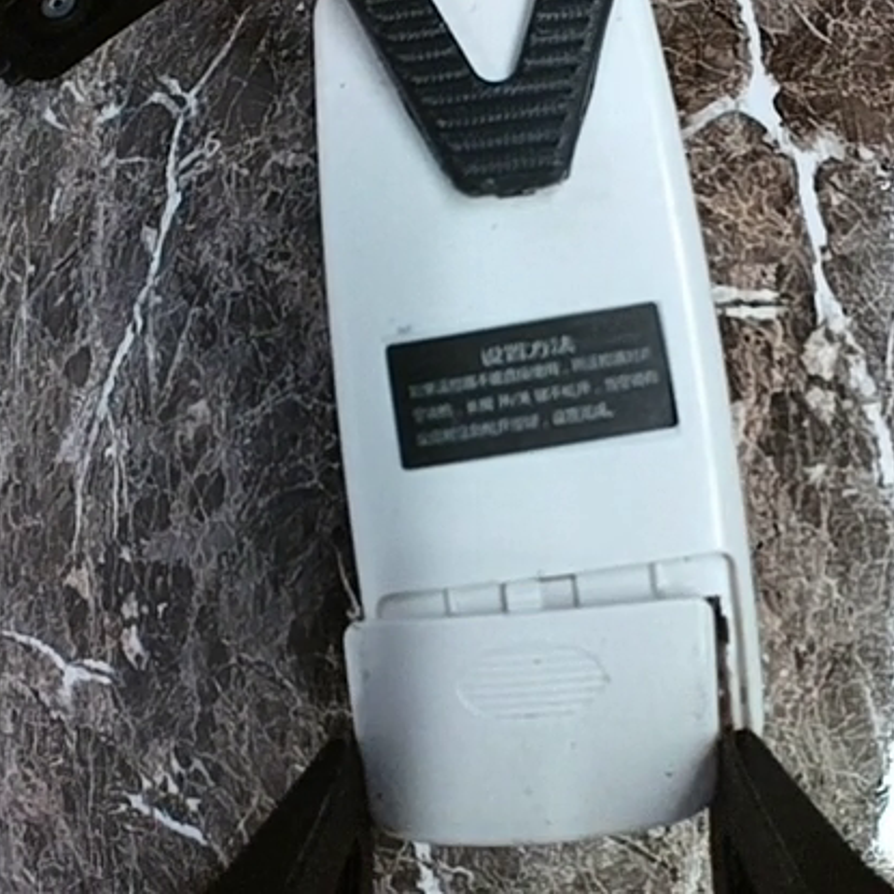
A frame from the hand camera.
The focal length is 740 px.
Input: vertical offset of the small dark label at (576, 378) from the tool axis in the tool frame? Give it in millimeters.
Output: 48 up
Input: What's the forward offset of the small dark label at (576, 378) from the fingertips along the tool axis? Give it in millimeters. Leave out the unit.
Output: 25
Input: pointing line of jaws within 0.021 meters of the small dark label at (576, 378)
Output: No
